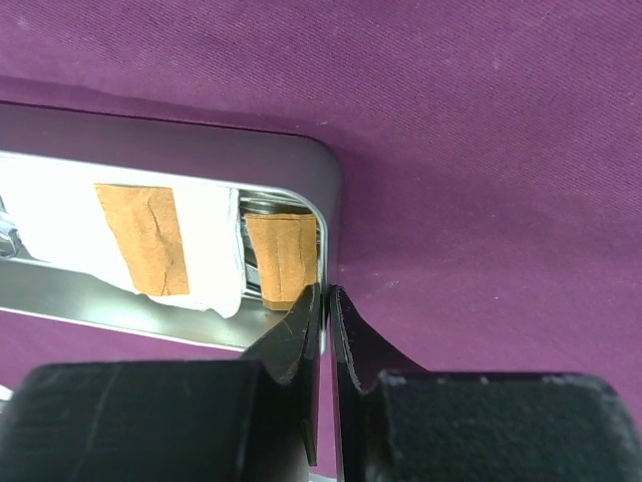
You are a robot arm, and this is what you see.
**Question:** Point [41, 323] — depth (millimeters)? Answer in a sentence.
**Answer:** It's 253 millimeters away.

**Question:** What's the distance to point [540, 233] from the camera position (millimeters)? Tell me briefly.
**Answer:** Depth: 133 millimeters.

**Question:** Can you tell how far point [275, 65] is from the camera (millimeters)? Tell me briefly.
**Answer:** Close to 109 millimeters.

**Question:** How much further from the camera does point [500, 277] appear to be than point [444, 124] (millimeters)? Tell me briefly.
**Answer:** 38 millimeters, approximately.

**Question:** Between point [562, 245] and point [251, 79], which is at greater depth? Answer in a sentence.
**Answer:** Point [562, 245], it's more distant.

